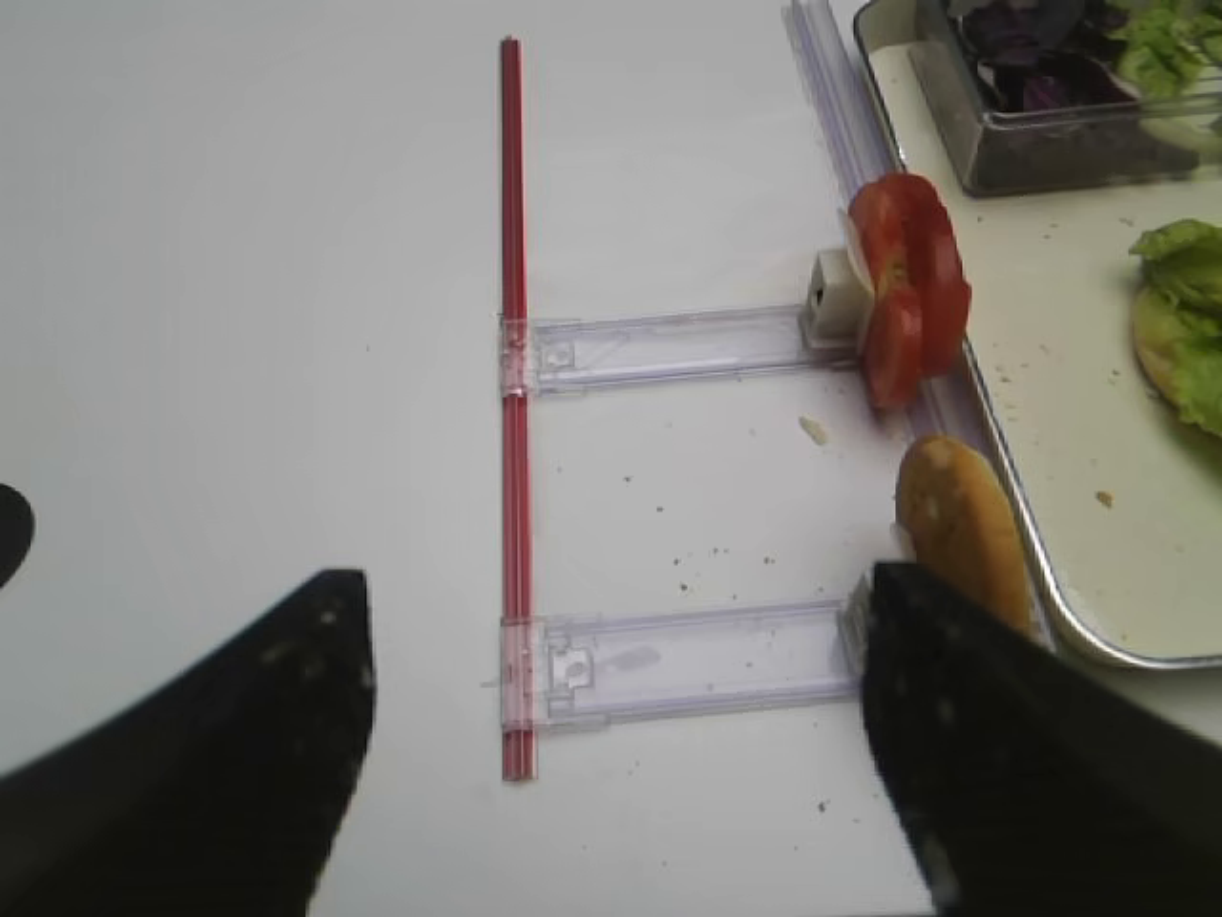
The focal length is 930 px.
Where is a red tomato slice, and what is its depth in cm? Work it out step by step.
Pixel: (892, 335)
Edge pixels: (892, 289), (892, 407)
Size in pixels = 407 - 289 = 118 px
True size ≈ 4.5 cm
Distance = focal length * true size / size in pixels = 930 * 4.5 / 118 = 35.5 cm
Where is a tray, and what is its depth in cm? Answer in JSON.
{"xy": [1114, 486], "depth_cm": 36.0}
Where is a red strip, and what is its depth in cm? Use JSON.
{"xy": [516, 447], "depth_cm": 38.5}
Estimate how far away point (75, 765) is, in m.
0.073
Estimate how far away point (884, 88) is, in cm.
49.3
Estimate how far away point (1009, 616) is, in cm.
25.2
